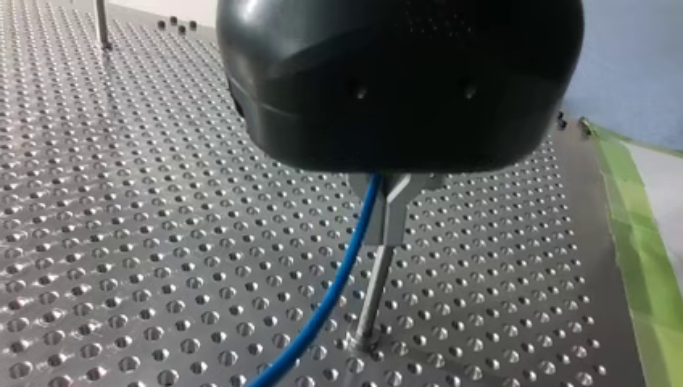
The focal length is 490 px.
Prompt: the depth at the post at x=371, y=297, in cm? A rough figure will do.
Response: 24 cm

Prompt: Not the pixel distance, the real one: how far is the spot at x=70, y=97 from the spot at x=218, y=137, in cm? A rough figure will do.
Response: 14 cm

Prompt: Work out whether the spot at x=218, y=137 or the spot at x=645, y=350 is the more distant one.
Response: the spot at x=218, y=137

